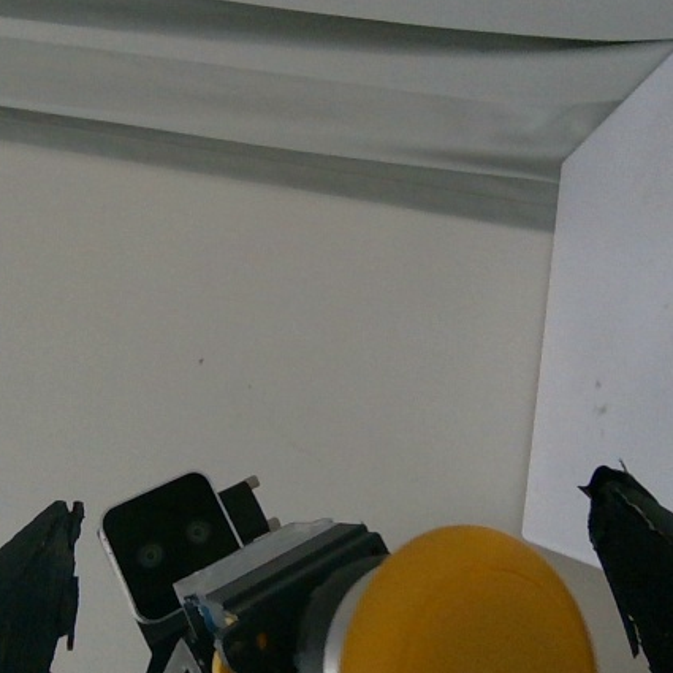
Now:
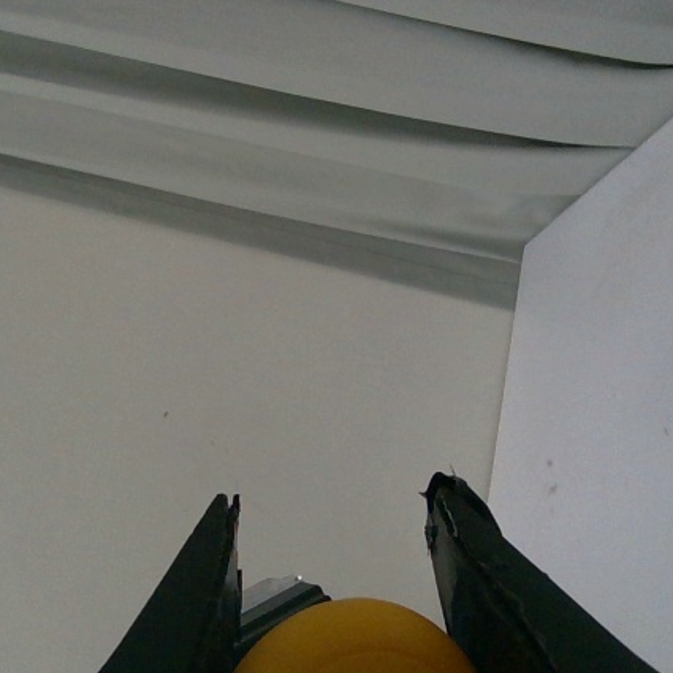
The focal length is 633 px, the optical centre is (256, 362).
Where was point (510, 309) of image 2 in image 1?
[549, 231]
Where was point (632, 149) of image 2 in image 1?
out of view
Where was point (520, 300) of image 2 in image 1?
[559, 220]
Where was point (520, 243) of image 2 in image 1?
[558, 159]
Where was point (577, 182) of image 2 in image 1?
[618, 86]
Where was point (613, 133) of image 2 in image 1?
[659, 24]
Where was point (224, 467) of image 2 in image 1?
[262, 410]
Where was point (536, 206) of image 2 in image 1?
[573, 117]
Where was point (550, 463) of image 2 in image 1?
[598, 384]
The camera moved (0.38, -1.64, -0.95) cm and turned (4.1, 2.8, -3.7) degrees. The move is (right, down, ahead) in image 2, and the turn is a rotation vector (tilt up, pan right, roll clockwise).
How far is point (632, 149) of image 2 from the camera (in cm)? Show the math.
Match in image 1: out of view, so can't triangulate
Depth ≈ 59.6 cm
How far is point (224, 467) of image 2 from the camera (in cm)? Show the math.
Match in image 1: (262, 410)
Lens distortion: small
With the camera's turn undone = (262, 410) rotated by (-4.1, -2.8, 3.7) degrees = (226, 455)
Shift in y = 455 − 467 = -12 px
Pixels from centre = 455 − 362 = 93 px
Depth = (focal length × move down − pixels from centre × move ahead) / shift = (633 × (-1.64) − 93 × (-0.95)) / (-12) = (-1038.12 − (-88.35)) / (-12) = -949.77 / (-12) = 79.1 cm
